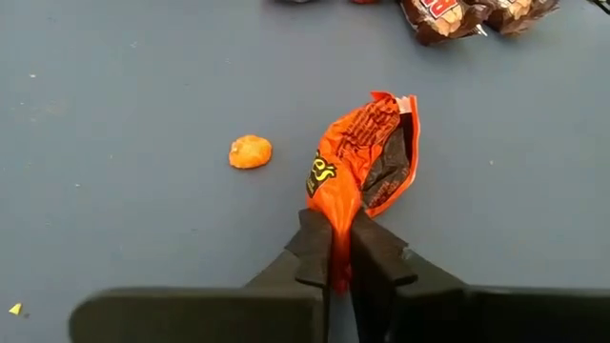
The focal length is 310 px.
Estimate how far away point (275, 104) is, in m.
0.138
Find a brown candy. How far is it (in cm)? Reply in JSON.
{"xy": [443, 19], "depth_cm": 16.8}
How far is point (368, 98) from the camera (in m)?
0.146
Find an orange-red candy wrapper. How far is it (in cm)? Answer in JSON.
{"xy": [365, 161], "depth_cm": 10.5}
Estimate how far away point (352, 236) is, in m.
0.086
